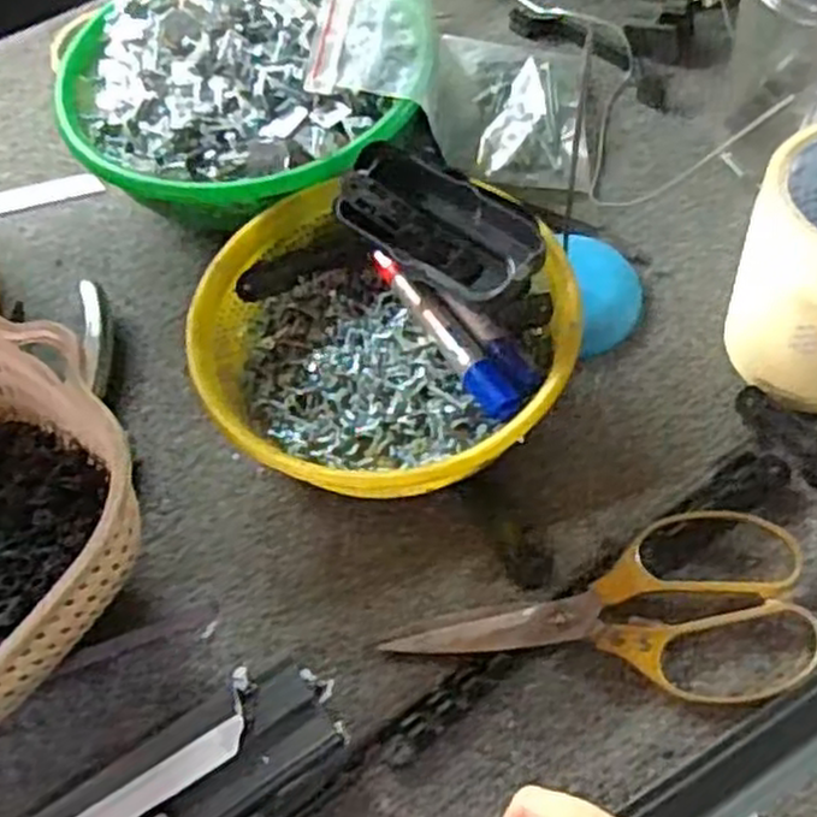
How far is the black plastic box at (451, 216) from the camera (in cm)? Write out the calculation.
Edge pixels: (343, 179), (533, 277)
Physical size ≈ 10.8 cm
Size in the image = √((533 - 343)² + (277 - 179)²) = 214 px
Focal length ≈ 910 px
Distance from the camera = focal length × physical size / size in the image = 910 × 10.8 / 214 = 45.9 cm
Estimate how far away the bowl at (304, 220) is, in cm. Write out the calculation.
Edge pixels: (184, 341), (580, 341)
Physical size ≈ 21.0 cm
Size in the image = 580 - 184 = 396 px
Distance from the camera = focal length × physical size / size in the image = 910 × 21.0 / 396 = 48.3 cm
